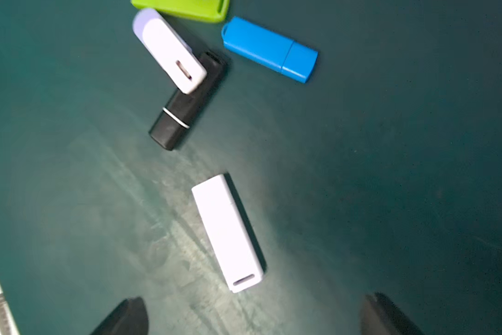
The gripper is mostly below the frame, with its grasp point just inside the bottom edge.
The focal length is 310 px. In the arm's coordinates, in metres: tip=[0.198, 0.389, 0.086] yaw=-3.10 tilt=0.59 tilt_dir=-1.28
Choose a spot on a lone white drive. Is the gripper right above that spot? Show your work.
Lone white drive: at (227, 232)
Going straight down, the gripper lands at: (269, 263)
Error right in the picture ≈ -0.022 m
Error up in the picture ≈ 0.016 m
Picture right, in the arm's axes = (cos(yaw), sin(yaw)) = (cos(-3.10), sin(-3.10)) = (-0.999, -0.042)
Picture up, in the arm's axes = (-sin(yaw), cos(yaw)) = (0.042, -0.999)
Move = error right × picture right + error up × picture up = -0.022 × (-0.999, -0.042) + 0.016 × (0.042, -0.999) = (0.023, -0.015) m
Target = tip + move = (0.198, 0.389) + (0.023, -0.015) = (0.221, 0.374) m
Distance to move = √(0.023² + (-0.015)²) = 0.027 m
Lined up (within 0.02 m)? 0.027 ≥ 0.02, so no
